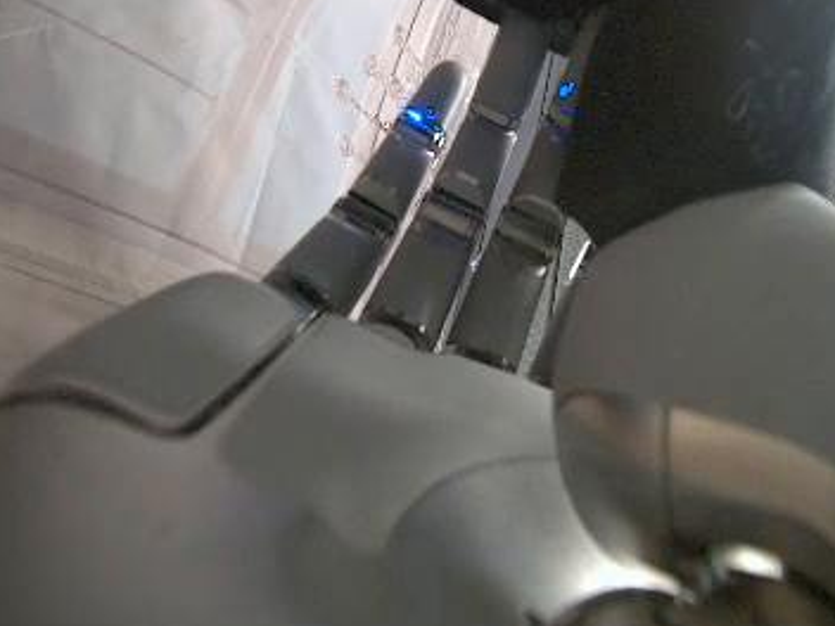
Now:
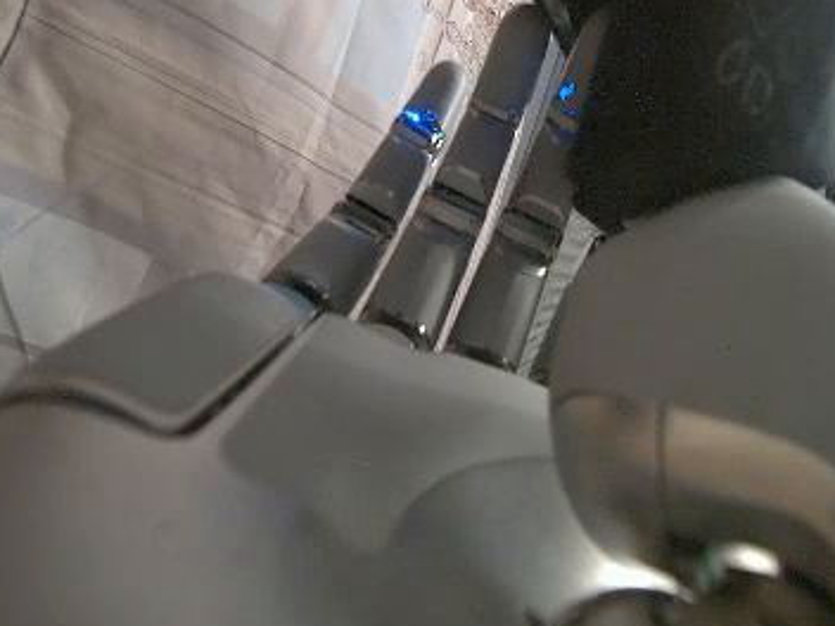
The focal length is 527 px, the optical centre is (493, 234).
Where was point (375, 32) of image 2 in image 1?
[290, 184]
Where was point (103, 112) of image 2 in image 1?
out of view
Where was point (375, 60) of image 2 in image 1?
[291, 214]
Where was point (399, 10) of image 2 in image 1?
[316, 158]
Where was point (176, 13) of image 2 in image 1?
[46, 190]
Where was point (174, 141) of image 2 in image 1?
[37, 339]
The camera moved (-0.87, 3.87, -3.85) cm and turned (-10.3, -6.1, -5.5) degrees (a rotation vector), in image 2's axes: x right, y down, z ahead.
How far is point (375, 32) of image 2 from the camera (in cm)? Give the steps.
Match in image 1: (290, 184)
Lens distortion: small, but non-square pixels can throw off triangulation
Estimated depth: about 49.3 cm
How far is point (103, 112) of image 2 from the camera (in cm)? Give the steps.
Match in image 1: out of view, so can't triangulate
Estimated depth: about 39.1 cm
